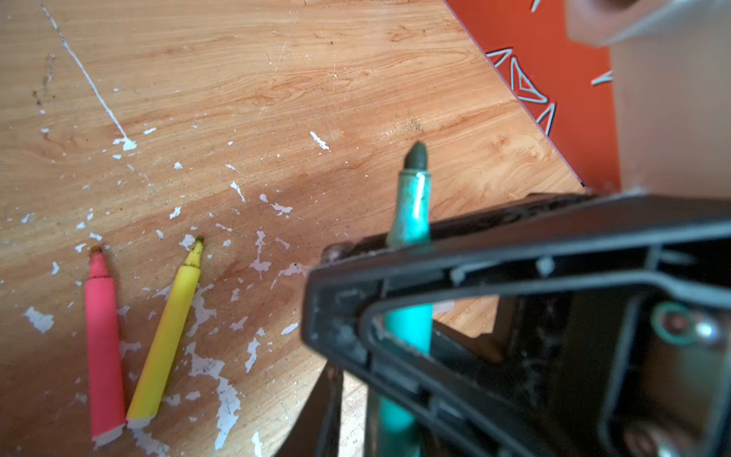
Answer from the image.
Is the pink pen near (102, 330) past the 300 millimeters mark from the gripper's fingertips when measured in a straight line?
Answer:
No.
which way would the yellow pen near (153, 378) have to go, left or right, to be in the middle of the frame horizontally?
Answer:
Right.
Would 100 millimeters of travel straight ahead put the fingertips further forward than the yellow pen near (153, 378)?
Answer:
Yes.
